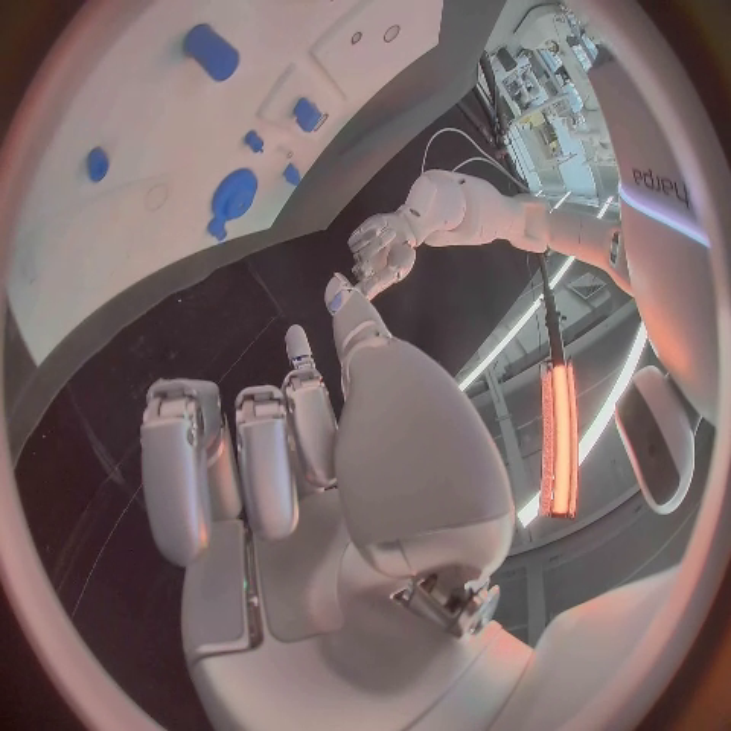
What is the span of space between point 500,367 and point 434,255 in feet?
8.505

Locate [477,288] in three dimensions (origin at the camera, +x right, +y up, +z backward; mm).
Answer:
(743, 381, -1122)

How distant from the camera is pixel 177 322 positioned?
53.2 cm

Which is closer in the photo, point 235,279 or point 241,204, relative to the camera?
point 241,204

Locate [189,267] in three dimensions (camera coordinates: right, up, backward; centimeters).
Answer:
(-23.5, 10.9, -21.6)

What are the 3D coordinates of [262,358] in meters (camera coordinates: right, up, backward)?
(-0.382, 0.020, -0.769)

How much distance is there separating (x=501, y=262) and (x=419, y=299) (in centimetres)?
66.7

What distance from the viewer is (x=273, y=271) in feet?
2.655

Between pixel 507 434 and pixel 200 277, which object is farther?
pixel 507 434

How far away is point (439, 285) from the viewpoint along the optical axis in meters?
1.074

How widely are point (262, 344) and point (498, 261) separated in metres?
1.429

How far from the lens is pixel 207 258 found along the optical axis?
24.5cm

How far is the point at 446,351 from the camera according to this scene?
1.192m

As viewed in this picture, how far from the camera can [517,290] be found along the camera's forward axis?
3.871ft

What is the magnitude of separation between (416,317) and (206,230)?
1044 millimetres

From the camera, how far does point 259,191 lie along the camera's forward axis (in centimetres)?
22.9

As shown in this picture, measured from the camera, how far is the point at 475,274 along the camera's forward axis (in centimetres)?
109.4

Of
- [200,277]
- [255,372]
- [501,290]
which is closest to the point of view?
[200,277]

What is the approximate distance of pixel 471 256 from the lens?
1.058m

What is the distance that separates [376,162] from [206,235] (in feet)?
1.693

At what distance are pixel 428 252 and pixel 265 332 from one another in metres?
0.876

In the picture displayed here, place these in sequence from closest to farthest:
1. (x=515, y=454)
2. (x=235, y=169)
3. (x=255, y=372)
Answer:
(x=235, y=169), (x=255, y=372), (x=515, y=454)

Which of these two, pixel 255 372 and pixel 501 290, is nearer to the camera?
pixel 255 372
